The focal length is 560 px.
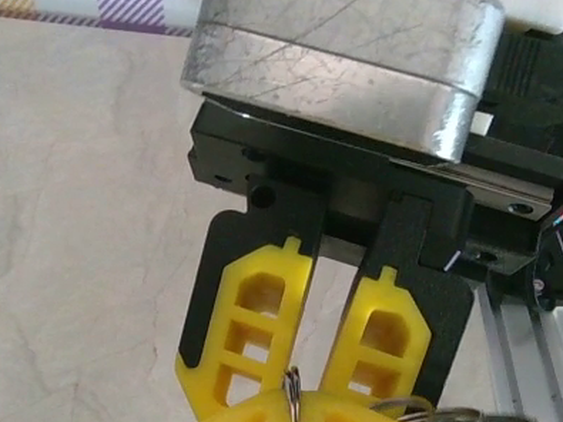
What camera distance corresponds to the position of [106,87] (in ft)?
2.025

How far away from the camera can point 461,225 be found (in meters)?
0.126

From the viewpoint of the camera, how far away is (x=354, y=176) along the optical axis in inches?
5.08

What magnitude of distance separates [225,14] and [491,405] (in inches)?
14.53

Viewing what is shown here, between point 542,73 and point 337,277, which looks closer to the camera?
point 542,73

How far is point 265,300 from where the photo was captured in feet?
0.454

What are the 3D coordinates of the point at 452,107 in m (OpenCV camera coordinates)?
(0.022, -0.013, 0.072)

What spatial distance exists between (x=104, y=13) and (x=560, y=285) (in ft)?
2.116

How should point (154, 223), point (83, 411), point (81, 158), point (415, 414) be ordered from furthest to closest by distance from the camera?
point (81, 158), point (154, 223), point (83, 411), point (415, 414)

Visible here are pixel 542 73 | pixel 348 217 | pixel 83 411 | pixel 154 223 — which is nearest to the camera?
pixel 542 73

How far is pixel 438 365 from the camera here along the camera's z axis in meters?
0.124

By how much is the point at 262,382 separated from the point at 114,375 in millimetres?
276

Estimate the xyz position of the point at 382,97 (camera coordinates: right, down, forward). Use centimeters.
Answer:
(1.3, -1.5, 7.3)

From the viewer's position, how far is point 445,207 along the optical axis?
0.415 feet

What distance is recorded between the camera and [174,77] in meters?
0.638

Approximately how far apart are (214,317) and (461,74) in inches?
3.27

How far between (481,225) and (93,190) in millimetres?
411

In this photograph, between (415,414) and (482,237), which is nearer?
(415,414)

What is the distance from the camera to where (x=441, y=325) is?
0.124 metres

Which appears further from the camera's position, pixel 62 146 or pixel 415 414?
pixel 62 146

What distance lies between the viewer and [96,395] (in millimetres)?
363

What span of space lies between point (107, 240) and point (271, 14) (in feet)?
1.352

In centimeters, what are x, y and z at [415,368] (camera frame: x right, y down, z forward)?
(3.0, 3.5, 12.4)
